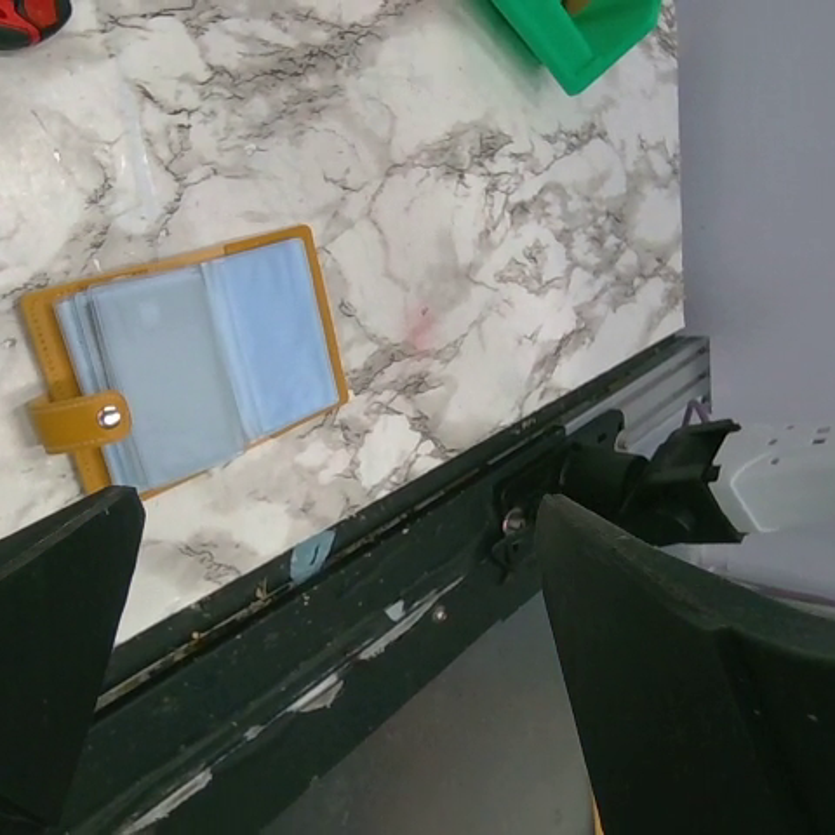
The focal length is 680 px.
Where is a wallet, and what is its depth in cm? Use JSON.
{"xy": [183, 360], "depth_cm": 31.8}
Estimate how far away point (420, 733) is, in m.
0.49
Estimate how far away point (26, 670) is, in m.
0.10
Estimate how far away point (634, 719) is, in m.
0.09
